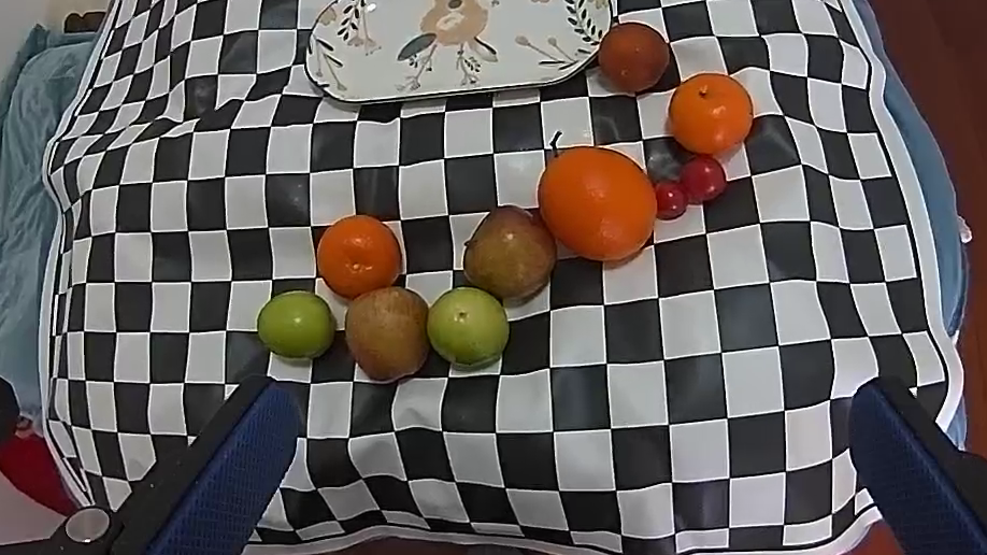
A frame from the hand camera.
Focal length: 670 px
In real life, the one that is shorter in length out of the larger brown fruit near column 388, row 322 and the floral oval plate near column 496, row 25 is the larger brown fruit.
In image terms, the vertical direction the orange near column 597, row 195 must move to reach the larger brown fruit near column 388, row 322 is down.
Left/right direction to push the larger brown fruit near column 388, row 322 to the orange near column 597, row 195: right.
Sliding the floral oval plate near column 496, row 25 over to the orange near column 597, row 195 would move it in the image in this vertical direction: down.
